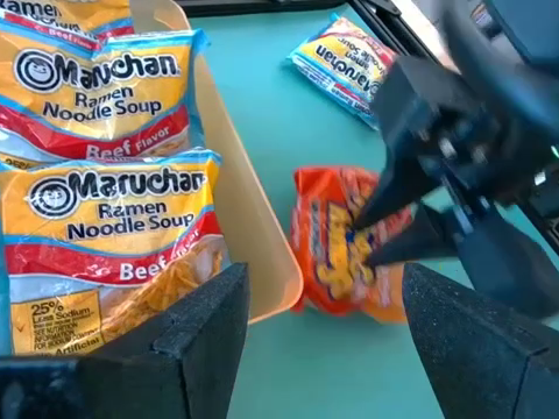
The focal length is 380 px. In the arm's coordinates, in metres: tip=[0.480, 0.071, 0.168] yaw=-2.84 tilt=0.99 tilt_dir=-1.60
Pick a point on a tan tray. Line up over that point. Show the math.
Tan tray: pixel (273, 274)
Where the gripper would land: (194, 370)
Error right in the picture: about 0.031 m
Error up in the picture: about 0.052 m
Picture right, in the arm's axes = (cos(yaw), sin(yaw)) = (cos(-2.84), sin(-2.84)) = (-0.955, -0.297)
Picture up, in the arm's axes = (-sin(yaw), cos(yaw)) = (0.297, -0.955)
Move = error right * picture right + error up * picture up = 0.031 * (-0.955, -0.297) + 0.052 * (0.297, -0.955) = (-0.014, -0.059) m
Target = tip + move = (0.480, 0.071) + (-0.014, -0.059) = (0.466, 0.012) m
Distance to move = sqrt((-0.014)^2 + (-0.059)^2) = 0.061 m
Lined up already (within 0.02 m)? 0.061 >= 0.02, so no
